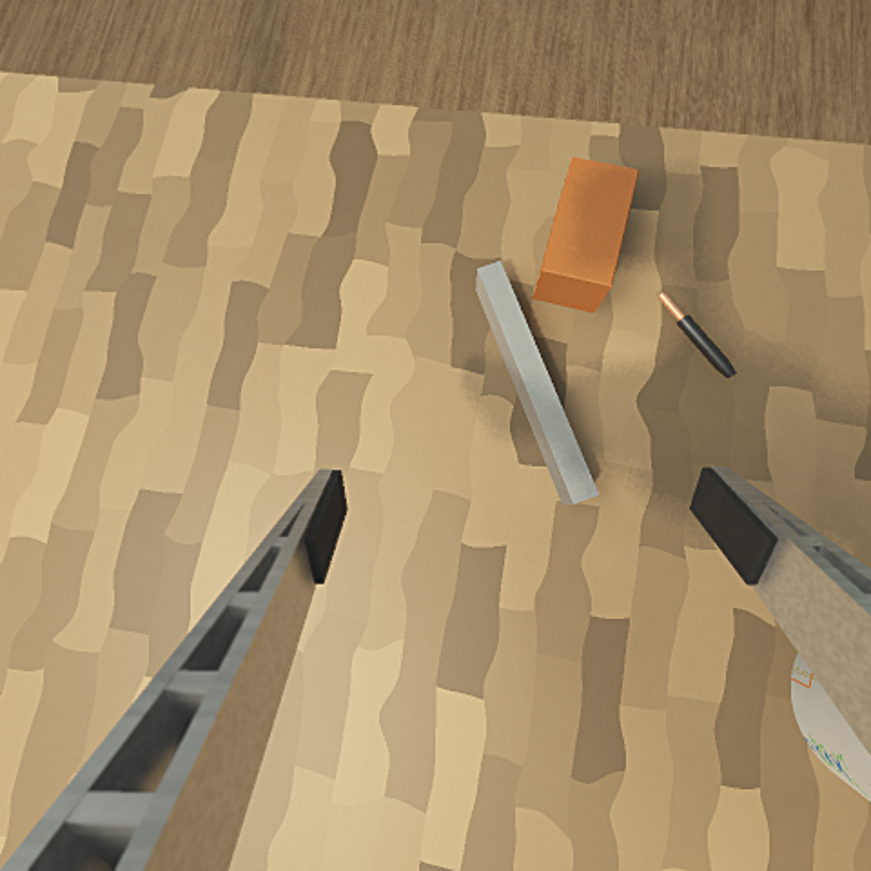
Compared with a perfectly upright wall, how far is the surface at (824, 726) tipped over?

About 4 deg

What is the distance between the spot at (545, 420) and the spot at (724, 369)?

About 4 inches

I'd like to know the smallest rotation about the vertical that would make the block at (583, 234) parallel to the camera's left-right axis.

About 74 deg

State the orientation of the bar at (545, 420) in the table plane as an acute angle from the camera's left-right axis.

About 71 deg

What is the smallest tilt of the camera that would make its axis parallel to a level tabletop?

About 79 deg

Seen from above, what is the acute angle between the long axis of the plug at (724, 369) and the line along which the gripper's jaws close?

About 56 deg

